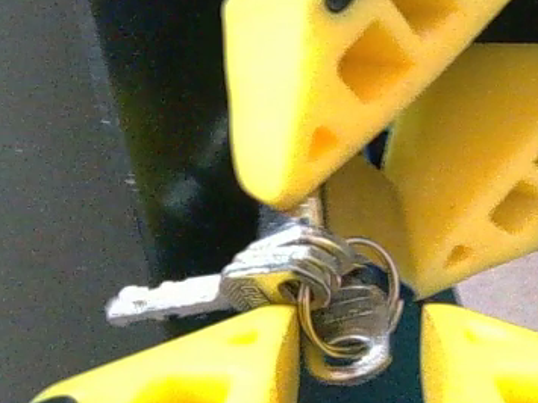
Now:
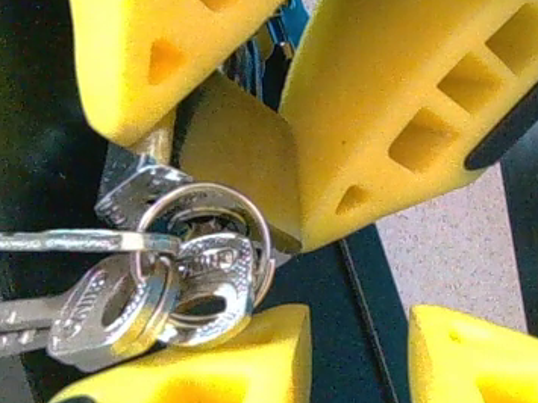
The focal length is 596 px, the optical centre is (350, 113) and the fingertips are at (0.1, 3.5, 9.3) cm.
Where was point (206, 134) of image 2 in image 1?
[335, 196]
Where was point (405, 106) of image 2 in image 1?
[506, 179]
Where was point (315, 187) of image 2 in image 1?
[425, 244]
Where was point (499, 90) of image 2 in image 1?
out of view
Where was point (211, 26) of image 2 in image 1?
[361, 115]
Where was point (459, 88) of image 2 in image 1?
out of view
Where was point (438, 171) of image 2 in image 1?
[530, 233]
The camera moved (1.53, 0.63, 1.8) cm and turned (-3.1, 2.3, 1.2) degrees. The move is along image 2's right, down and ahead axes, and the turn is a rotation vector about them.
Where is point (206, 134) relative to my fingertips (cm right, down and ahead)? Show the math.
In image 1: (335, 196)
Lens distortion: small
Corrected for the turn = (335, 196) rotated by (3.1, -2.3, -1.2) degrees = (313, 164)
Disparity in x = 313 − 206 = 107 px
Pixels from centre = 313 − 350 = -37 px
Depth = (focal length × move right − pixels from centre × move ahead) / disparity = (596 × 1.53 − (-37) × 1.8) / 107 = (911.88 − (-66.6)) / 107 = 978.48 / 107 = 9.1 cm
Right of the camera = (x − centre x) × depth / focal length = (206 − 350) × 9.1 / 596 = -2.2 cm
Down from the camera = (y − centre y) × depth / focal length = (134 − 113) × 9.1 / 596 = 0.3 cm
Offset = (right, down, depth) − fingertips = (-2.2, 0.3, 9.1) − (0.1, 3.5, 9.3) = (-2.3, -3.2, -0.2) cm
Between the fingers? no
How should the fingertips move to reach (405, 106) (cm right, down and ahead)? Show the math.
In image 1: (506, 179)
Lens distortion: small
Corrected for the turn = (506, 179) rotated by (3.1, -2.3, -1.2) degrees = (481, 143)
Disparity in x = 481 − 405 = 76 px
Pixels from centre = 481 − 350 = 131 px
Depth = (focal length × move right − pixels from centre × move ahead) / disparity = (596 × 1.53 − 131 × 1.8) / 76 = (911.88 − 235.8) / 76 = 676.08 / 76 = 8.9 cm
Right of the camera = (x − centre x) × depth / focal length = (405 − 350) × 8.9 / 596 = 0.8 cm
Down from the camera = (y − centre y) × depth / focal length = (106 − 113) × 8.9 / 596 = -0.1 cm
Offset = (right, down, depth) − fingertips = (0.8, -0.1, 8.9) − (0.1, 3.5, 9.3) = (0.7, -3.6, -0.4) cm
Between the fingers? no
